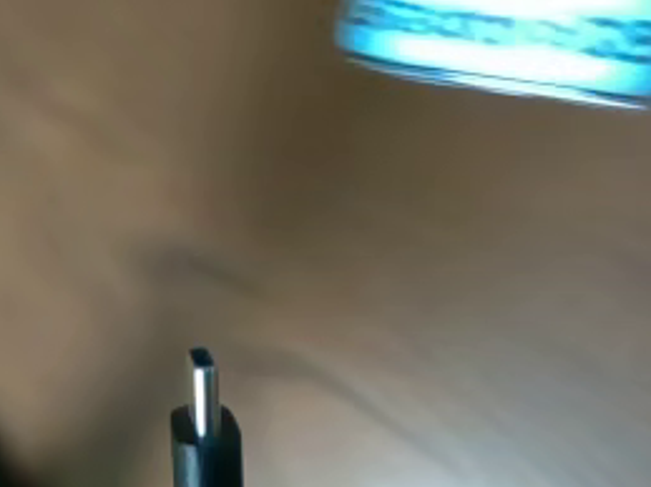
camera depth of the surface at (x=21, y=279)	50.9 cm
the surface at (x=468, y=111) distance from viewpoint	37.6 cm
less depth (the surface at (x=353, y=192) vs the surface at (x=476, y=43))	The surface at (x=476, y=43)
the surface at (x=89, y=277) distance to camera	47.7 cm
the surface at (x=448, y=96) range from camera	38.2 cm
